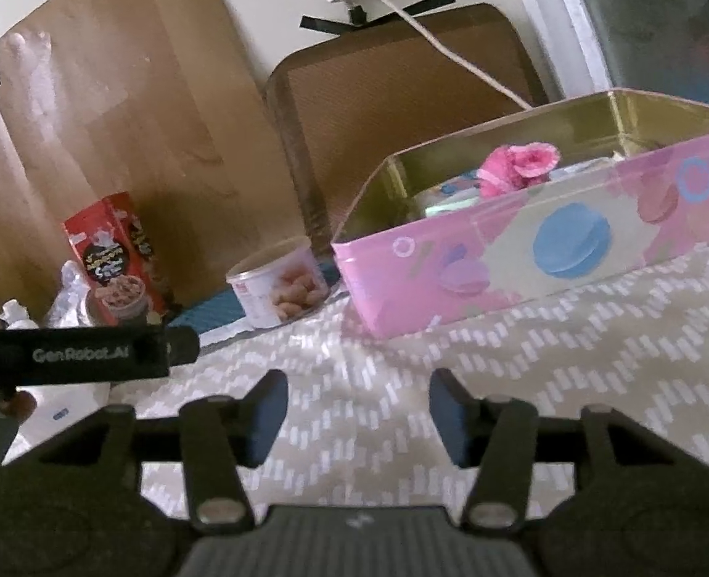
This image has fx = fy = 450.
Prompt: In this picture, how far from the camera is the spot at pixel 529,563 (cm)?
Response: Roughly 4.6 cm from the viewpoint.

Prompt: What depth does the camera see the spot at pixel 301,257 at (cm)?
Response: Close to 39.6 cm.

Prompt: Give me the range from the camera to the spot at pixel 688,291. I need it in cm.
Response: 20.1 cm, roughly.

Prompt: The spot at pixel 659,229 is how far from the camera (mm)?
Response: That's 231 mm.

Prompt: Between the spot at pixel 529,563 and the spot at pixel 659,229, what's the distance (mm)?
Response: Straight line: 255 mm.

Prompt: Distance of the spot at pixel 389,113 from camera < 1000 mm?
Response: yes

